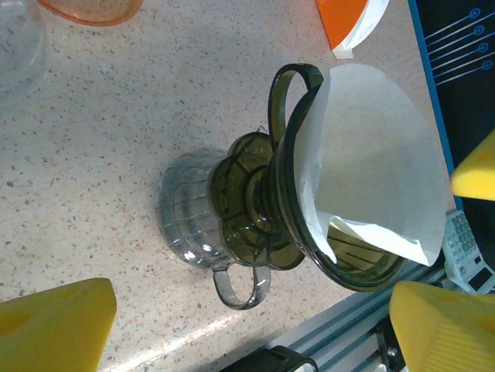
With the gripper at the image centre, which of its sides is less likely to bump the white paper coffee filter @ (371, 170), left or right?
left
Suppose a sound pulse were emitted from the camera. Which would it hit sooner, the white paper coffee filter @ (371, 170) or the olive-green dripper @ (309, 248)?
the olive-green dripper
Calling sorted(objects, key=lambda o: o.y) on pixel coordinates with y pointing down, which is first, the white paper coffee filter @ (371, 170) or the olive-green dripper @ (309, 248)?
the white paper coffee filter
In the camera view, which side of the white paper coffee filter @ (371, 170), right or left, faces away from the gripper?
right
